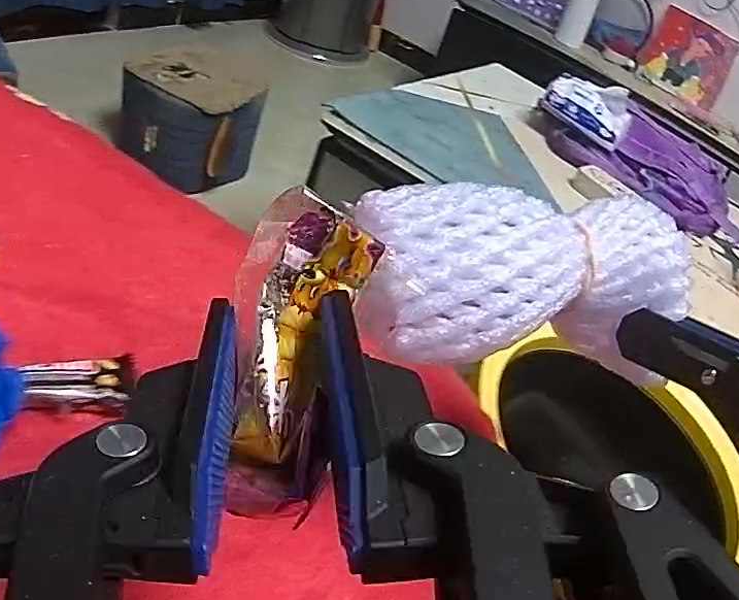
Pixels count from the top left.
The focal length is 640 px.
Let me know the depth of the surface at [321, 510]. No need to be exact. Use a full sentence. The scene depth at the surface at [321, 510] is 9 inches.
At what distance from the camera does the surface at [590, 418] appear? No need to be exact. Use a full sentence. In this image, the depth of the surface at [590, 418] is roughly 21 inches.
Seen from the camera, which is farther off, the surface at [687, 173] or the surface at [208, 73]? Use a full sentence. Comparing the surface at [208, 73] and the surface at [687, 173], the more distant object is the surface at [208, 73].
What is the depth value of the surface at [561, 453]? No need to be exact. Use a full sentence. The distance from the camera to the surface at [561, 453] comes out to 22 inches.
